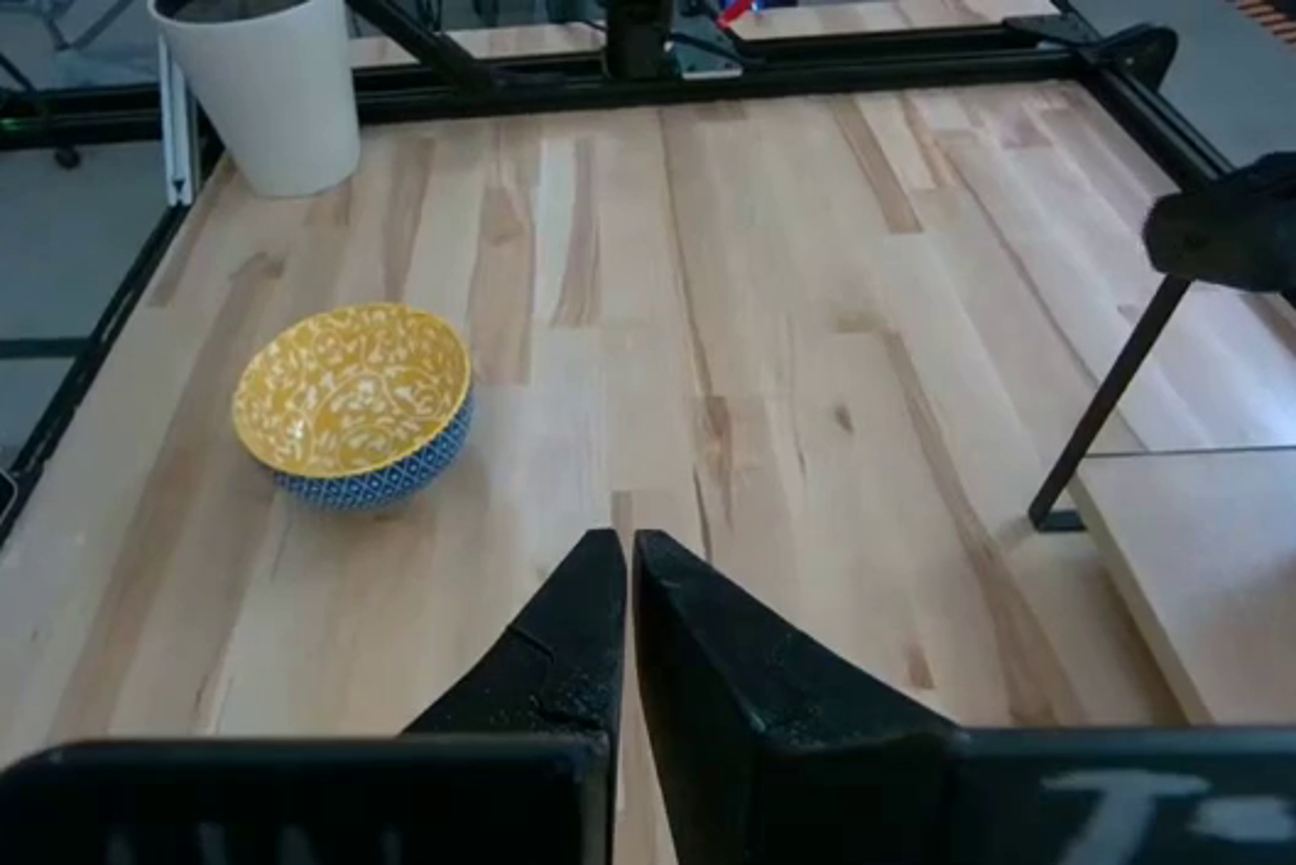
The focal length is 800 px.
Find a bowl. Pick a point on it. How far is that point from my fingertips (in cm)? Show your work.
Where the fingertips would meet: pixel (637, 584), depth ≈ 10.9 cm
Bowl: pixel (354, 405), depth ≈ 45.2 cm
Ahead = object depth - fingertip depth = 45.2 - 10.9 = 34.3 cm
Right of the fingertips ≈ -12.7 cm
Down from the fingertips ≈ -4.3 cm
Straight-line distance = sqrt(ahead^2 + right^2 + down^2) = sqrt(34.3^2 + (-12.7)^2 + (-4.3)^2) = 36.8 cm
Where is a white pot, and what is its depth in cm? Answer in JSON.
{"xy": [265, 64], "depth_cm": 53.5}
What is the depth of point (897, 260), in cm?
52.2
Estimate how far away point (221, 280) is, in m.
0.556
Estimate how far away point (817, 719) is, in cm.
6.0
